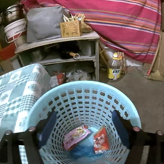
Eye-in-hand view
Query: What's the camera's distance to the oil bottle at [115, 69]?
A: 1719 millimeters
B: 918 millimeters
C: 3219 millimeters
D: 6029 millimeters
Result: B
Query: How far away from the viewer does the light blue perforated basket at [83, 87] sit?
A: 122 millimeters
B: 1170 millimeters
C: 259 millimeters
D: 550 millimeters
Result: C
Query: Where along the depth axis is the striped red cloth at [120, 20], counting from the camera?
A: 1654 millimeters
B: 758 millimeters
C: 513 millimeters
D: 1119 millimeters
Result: B
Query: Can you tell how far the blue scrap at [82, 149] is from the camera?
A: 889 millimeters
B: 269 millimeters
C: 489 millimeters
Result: B
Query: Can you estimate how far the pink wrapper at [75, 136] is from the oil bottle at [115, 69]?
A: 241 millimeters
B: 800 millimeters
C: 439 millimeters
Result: B
